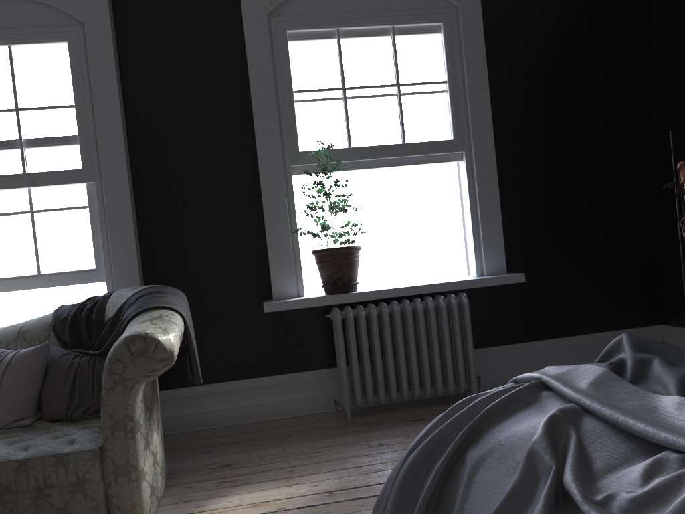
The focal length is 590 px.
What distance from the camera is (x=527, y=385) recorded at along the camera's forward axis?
6.66ft

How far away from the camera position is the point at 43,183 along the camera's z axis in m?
4.20

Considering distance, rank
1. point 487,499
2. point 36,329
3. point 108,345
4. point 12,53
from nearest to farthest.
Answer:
point 487,499 < point 108,345 < point 36,329 < point 12,53

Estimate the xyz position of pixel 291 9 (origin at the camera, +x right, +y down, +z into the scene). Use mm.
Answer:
(-384, -1948, 4448)

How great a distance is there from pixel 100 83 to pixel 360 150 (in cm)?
193

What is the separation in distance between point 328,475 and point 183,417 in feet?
5.24

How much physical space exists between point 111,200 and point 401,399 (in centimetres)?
255

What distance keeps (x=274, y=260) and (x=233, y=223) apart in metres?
0.43

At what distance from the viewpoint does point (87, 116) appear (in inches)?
167

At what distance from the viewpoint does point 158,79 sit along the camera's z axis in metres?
4.41

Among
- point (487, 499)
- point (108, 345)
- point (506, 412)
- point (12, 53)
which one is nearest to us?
point (487, 499)

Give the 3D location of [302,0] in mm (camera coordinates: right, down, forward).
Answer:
(-299, -2017, 4458)

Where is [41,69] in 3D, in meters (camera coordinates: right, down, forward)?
(-2.14, -1.42, 4.21)

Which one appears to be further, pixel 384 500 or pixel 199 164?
pixel 199 164

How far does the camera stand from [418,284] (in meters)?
4.57

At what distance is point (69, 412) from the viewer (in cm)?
323

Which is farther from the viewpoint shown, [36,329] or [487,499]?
[36,329]

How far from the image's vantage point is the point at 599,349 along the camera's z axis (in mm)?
4916

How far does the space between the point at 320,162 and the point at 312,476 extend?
2285 mm

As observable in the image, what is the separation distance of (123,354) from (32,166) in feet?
7.13

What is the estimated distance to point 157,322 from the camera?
2.96 m

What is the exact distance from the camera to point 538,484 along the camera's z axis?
59.4 inches

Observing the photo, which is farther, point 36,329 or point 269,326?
point 269,326
